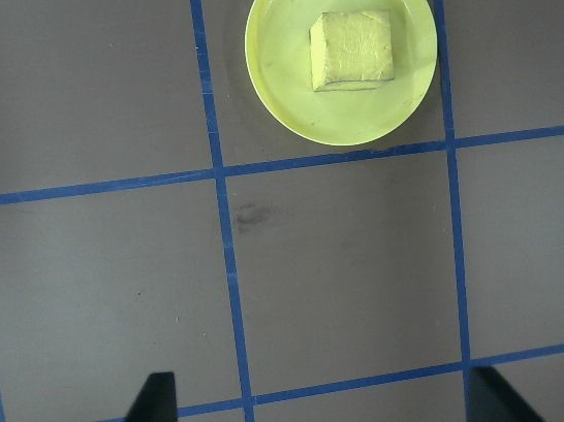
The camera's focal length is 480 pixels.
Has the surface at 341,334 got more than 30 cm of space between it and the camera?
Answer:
Yes
